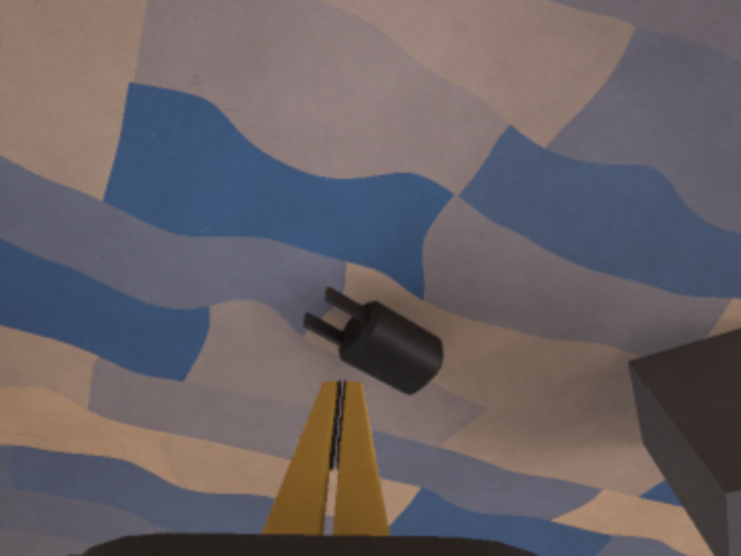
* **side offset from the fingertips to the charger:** 12 millimetres right
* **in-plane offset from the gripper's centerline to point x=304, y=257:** 14 millimetres left, 27 millimetres up
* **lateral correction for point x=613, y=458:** Right
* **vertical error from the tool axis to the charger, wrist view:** 6 millimetres up
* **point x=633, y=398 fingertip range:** 126 millimetres
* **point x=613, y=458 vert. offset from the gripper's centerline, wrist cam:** 79 millimetres down
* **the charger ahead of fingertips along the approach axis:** 12 millimetres
